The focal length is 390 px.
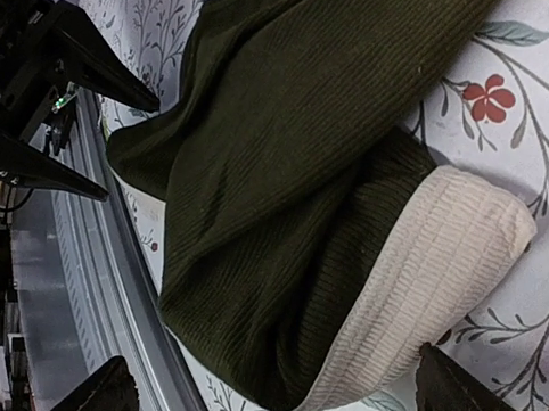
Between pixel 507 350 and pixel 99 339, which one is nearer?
pixel 507 350

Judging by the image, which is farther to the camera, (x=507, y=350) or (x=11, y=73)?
(x=11, y=73)

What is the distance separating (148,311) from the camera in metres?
0.25

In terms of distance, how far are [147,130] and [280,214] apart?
0.334 feet

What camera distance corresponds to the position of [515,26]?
0.09 metres

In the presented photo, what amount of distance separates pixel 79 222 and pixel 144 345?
0.17m

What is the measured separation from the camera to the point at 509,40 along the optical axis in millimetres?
92

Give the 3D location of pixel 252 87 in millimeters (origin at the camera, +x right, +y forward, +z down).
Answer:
(-8, 142, -45)

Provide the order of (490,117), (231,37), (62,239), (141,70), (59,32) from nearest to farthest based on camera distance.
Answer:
(490,117) → (231,37) → (59,32) → (141,70) → (62,239)

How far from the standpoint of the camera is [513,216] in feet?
0.28

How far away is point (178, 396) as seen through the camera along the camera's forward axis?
0.22 meters

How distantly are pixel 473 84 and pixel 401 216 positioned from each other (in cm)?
4.6

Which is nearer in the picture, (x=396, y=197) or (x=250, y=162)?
(x=396, y=197)

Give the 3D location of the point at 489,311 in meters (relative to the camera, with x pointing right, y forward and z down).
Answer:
(0.059, 0.094, 0.030)

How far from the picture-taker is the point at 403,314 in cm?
9.8

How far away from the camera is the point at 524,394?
8.3cm

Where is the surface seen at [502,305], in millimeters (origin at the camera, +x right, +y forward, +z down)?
(62, 92, 28)

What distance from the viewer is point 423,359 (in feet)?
0.31

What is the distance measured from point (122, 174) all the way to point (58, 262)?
0.915 feet

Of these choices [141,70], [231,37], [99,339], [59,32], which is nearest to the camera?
[231,37]

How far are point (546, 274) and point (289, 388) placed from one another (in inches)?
3.05

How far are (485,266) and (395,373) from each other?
0.04 meters

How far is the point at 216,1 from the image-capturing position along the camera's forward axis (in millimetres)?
174
